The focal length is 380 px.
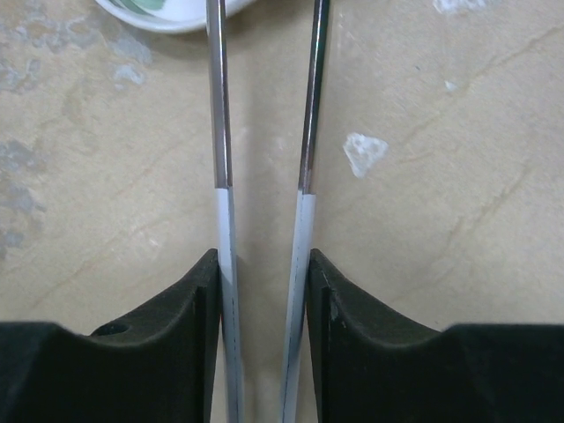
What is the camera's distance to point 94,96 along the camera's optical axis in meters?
0.165

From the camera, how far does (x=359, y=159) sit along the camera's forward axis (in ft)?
0.505

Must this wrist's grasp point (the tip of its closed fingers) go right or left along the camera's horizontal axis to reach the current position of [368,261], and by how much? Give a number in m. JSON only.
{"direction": "right", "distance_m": 0.041}

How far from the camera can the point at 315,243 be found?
0.156 meters

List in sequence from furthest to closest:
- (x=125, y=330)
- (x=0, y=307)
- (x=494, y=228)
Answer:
(x=0, y=307) > (x=494, y=228) > (x=125, y=330)

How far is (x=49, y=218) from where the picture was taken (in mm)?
168

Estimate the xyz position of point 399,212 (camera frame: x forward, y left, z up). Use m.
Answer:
(0.152, -0.046, -0.001)

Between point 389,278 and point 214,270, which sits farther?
point 389,278

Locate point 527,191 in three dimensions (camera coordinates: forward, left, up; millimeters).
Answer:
(148, -94, 8)

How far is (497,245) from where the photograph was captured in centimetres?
14.9

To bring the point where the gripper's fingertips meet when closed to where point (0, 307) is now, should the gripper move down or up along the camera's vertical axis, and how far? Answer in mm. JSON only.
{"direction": "down", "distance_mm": 27}

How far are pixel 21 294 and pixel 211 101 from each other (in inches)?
4.89

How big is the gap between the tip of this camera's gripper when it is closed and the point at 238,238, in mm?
17

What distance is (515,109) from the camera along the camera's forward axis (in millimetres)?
148

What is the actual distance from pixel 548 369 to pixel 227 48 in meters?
0.157

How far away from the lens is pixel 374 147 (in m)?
0.153

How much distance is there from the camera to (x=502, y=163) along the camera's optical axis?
14.9 centimetres

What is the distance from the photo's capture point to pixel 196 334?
86mm

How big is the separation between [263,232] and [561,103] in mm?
125

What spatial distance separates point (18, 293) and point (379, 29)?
0.196 metres

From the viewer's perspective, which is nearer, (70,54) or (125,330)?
(125,330)

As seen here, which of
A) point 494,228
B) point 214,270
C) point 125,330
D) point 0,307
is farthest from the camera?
point 0,307

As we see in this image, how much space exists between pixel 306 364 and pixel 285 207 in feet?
0.215

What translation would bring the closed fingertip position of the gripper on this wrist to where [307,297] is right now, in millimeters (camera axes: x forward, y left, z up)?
(-10, -16, -14)

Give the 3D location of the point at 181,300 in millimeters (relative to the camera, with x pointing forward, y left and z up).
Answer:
(92, 24, -22)

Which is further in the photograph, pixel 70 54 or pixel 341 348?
pixel 70 54

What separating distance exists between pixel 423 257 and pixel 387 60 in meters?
0.080
